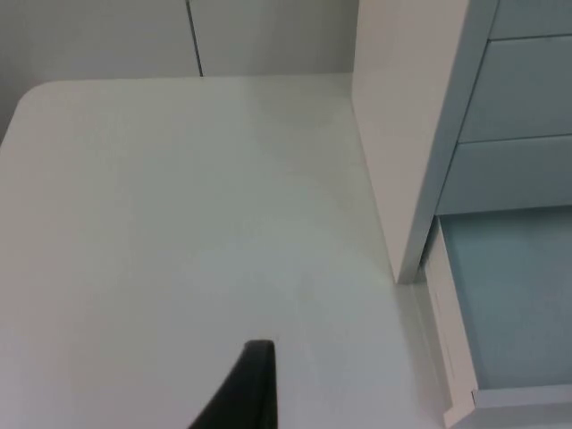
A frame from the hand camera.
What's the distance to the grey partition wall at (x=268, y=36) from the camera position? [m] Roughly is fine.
Approximately 0.64 m
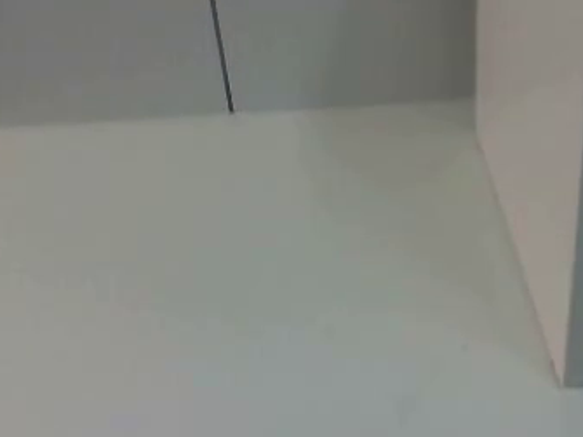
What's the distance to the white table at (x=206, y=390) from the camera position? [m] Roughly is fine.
Approximately 0.58 m
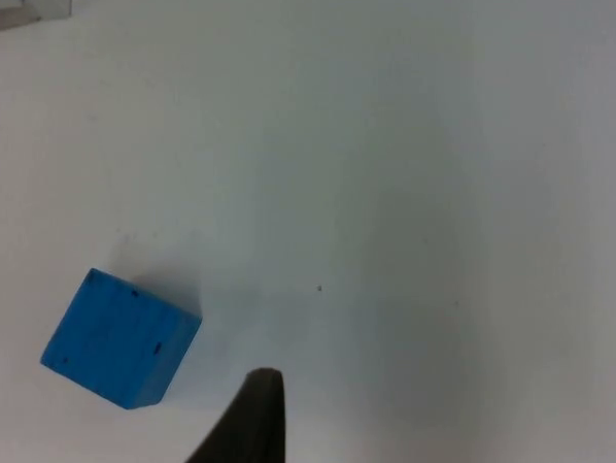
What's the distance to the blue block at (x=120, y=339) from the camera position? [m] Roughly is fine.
Approximately 0.29 m
